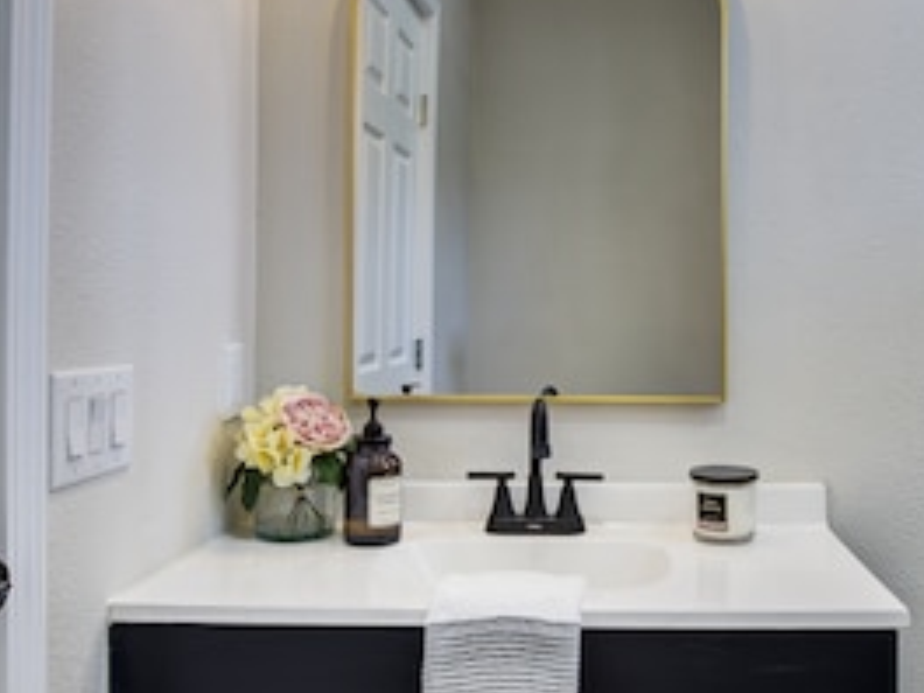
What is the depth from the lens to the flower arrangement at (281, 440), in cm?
155.6
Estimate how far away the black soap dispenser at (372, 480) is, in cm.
157.3
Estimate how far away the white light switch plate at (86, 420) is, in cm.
118.2
